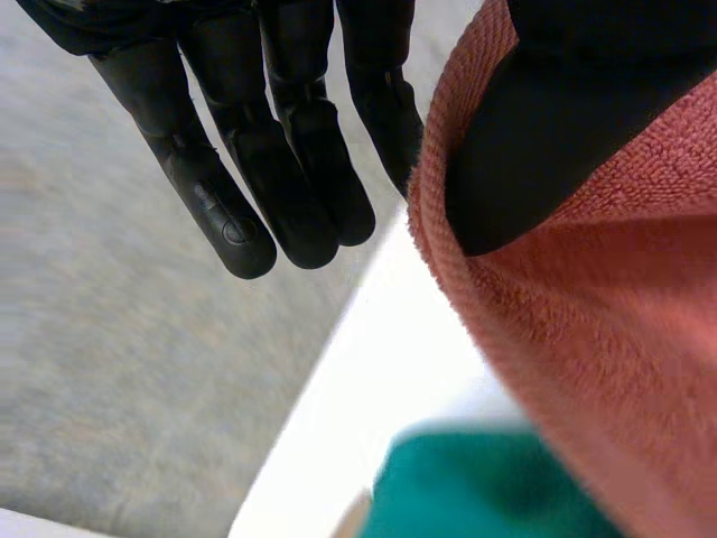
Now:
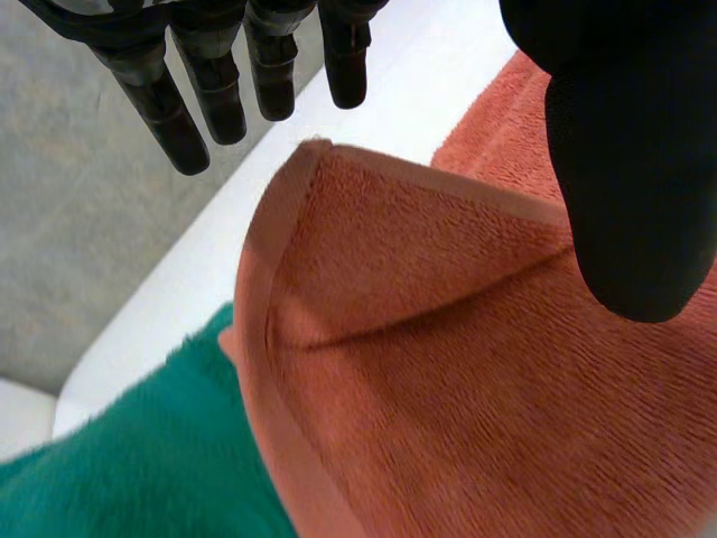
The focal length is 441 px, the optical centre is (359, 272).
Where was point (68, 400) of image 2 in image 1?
out of view
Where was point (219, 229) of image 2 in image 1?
[342, 371]
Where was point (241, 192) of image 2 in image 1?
[353, 335]
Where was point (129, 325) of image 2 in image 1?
[277, 478]
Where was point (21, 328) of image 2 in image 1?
[185, 499]
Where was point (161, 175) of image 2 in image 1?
[283, 336]
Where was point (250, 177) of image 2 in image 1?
[358, 321]
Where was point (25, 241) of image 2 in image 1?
[185, 417]
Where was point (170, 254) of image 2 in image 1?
[300, 404]
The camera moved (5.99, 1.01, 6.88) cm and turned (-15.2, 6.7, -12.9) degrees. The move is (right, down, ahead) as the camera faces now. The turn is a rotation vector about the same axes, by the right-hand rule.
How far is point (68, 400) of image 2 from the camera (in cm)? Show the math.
Match in image 1: out of view, so can't triangulate
Estimated depth ≈ 50.6 cm
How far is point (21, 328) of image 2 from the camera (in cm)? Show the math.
Match in image 1: (185, 499)
Lens distortion: small
With the camera's turn undone = (185, 499) rotated by (15.2, -6.7, 12.9) degrees = (107, 328)
Shift in x = 107 - 21 = 86 px
Pixels from centre = 107 - 359 = -252 px
Depth = (focal length · move right - pixels from centre · move ahead) / shift = (441 · 5.99 - (-252) · 6.88) / 86 = (2641.59 - (-1733.76)) / 86 = 4375.35 / 86 = 50.9 cm
